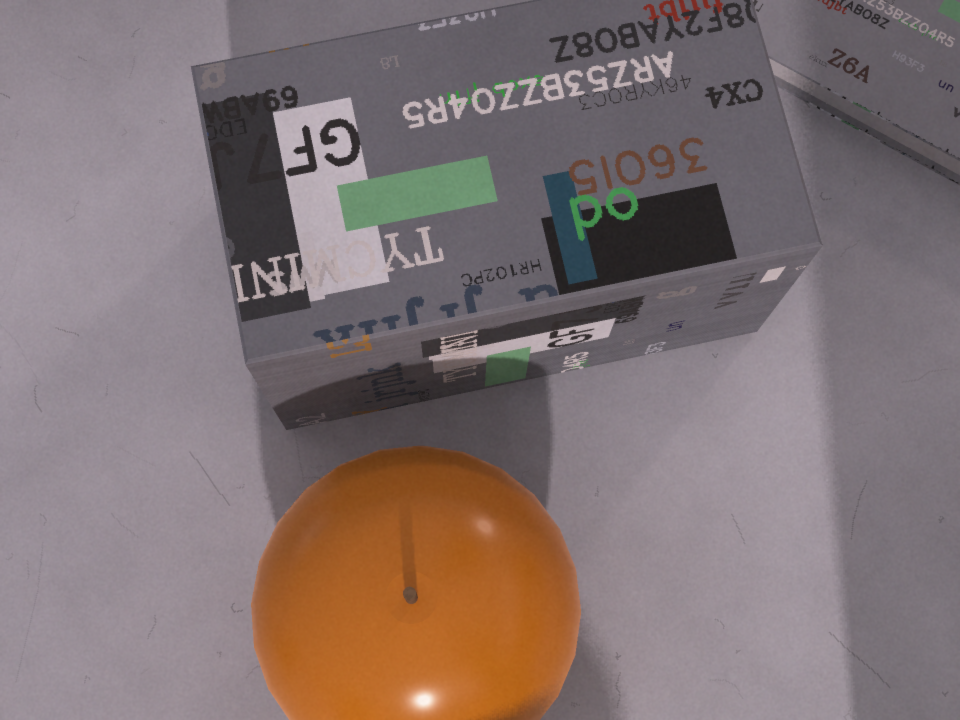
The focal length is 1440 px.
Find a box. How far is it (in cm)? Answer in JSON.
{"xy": [500, 198], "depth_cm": 29.5}
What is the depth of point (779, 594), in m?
0.35
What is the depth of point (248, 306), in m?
0.29
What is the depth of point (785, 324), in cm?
36.2
